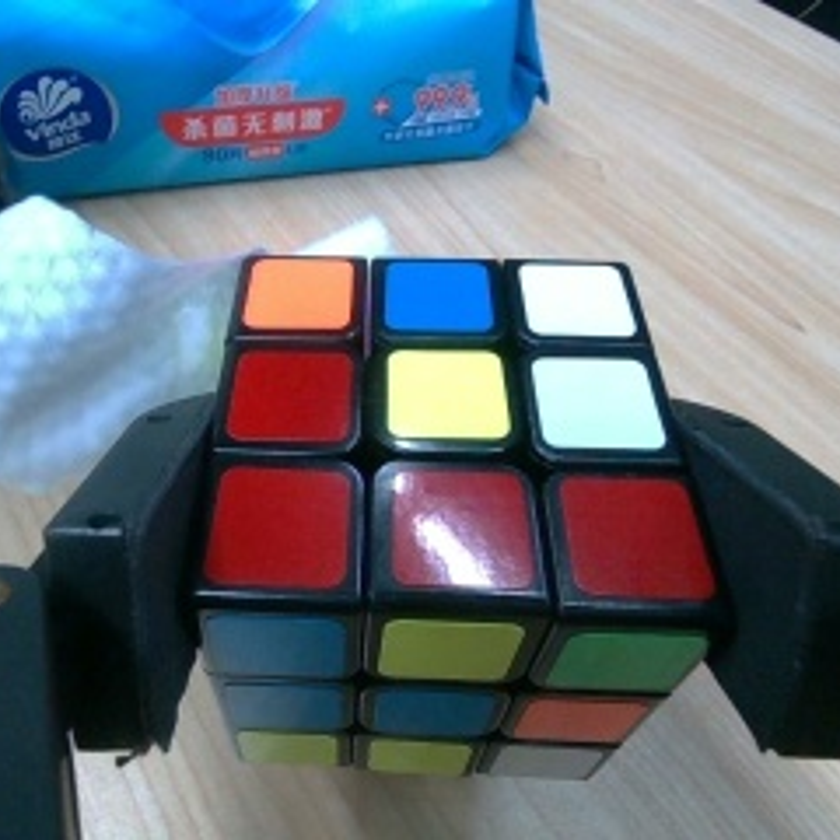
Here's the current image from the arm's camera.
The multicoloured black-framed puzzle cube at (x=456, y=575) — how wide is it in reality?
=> 4.9 cm
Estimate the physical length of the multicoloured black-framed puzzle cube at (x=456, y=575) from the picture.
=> 6.9 cm
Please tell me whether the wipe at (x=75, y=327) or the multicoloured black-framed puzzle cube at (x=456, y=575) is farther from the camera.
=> The wipe
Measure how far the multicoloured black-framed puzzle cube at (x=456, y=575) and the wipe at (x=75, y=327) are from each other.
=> 7.3 cm
